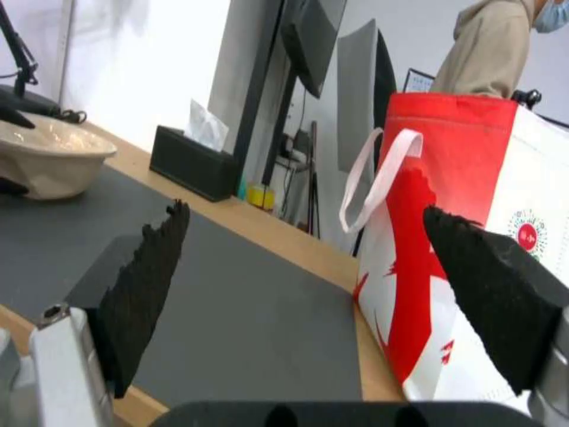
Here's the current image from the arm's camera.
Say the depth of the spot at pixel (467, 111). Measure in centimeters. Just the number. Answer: 31.3
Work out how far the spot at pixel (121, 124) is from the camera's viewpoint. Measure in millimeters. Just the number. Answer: 965
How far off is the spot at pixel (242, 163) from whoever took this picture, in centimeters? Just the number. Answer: 109.3
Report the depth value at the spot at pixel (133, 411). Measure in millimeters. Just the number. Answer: 255
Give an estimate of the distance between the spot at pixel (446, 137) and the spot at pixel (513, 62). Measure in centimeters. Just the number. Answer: 80.9
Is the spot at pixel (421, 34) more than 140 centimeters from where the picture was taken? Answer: Yes
